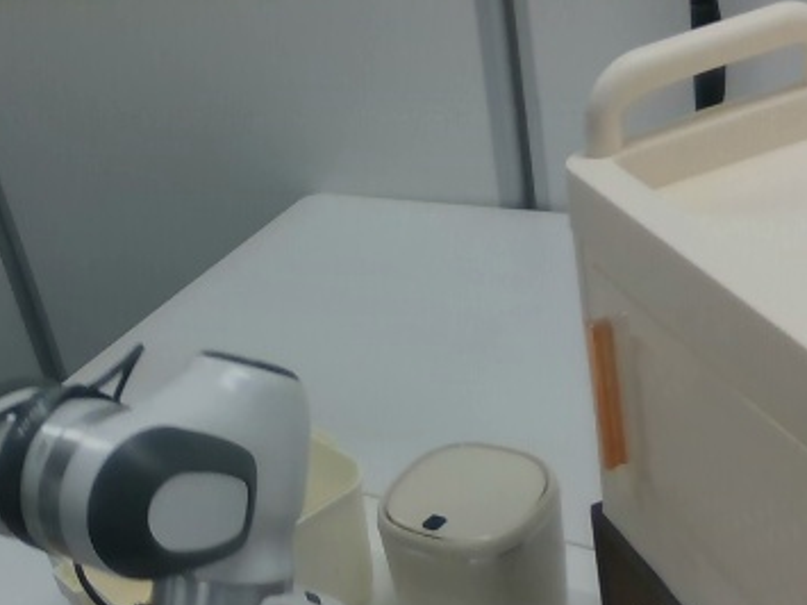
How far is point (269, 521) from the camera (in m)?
0.82
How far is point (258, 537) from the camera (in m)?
0.82
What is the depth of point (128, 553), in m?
0.74
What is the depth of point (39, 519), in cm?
77.0
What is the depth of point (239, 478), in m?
0.78
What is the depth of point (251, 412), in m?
0.80
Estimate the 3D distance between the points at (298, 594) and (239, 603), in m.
0.05
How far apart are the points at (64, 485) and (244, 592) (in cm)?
13.6
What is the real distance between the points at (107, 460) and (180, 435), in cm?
4.6
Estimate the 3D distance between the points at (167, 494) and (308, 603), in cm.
14.8
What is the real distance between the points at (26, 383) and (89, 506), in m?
0.13
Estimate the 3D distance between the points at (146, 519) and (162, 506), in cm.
1.2
